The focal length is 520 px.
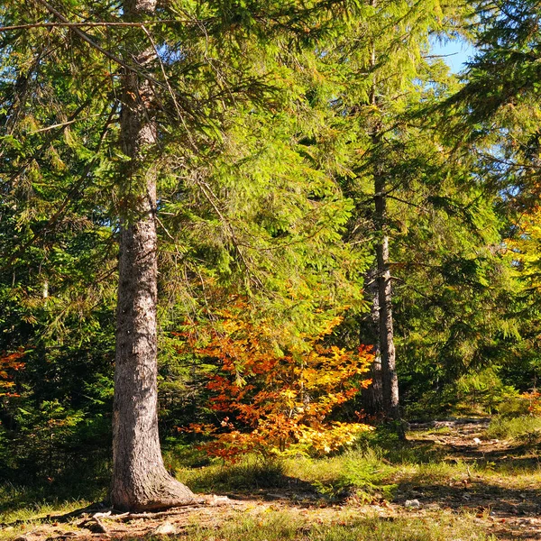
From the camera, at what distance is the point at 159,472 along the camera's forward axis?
7.07m

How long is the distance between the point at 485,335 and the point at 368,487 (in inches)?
258

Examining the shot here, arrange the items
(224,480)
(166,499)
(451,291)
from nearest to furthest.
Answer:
(166,499) < (224,480) < (451,291)

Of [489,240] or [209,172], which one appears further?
[489,240]

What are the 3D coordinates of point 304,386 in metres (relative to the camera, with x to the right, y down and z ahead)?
(0.67, 2.30, 10.25)

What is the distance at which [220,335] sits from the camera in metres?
8.30

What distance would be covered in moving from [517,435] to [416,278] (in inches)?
180

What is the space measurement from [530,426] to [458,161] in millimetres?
7222

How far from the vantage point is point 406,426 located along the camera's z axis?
1355cm

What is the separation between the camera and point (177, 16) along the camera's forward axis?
22.8 feet

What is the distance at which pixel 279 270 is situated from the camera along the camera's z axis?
7750 mm

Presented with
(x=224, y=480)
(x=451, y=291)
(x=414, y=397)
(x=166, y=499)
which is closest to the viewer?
(x=166, y=499)

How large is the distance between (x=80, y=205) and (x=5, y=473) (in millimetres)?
8997

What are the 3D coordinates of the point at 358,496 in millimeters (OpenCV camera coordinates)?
(1228, 3155, 7211)

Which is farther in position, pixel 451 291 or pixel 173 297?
pixel 451 291

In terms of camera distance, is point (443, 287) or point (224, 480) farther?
point (443, 287)

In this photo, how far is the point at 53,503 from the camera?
10648 mm

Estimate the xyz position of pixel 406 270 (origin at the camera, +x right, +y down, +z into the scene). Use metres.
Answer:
(3.66, -0.01, 13.94)

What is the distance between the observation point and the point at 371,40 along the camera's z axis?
11094 mm

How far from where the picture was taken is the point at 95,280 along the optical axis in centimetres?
876

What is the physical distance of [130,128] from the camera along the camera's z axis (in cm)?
759

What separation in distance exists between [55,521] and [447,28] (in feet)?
44.4

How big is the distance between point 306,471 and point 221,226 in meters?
5.04
